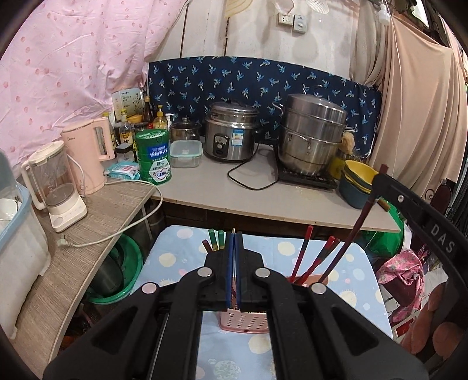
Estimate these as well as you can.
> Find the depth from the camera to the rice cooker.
Somewhere near 29.4 in.
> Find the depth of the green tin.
Somewhere near 22.3 in.
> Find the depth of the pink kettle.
Somewhere near 17.4 in.
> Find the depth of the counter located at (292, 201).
Somewhere near 25.4 in.
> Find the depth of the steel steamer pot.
Somewhere near 24.4 in.
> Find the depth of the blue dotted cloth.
Somewhere near 17.5 in.
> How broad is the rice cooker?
About 8.9 in, judging by the image.
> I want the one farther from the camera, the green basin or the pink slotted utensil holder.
The more distant is the green basin.
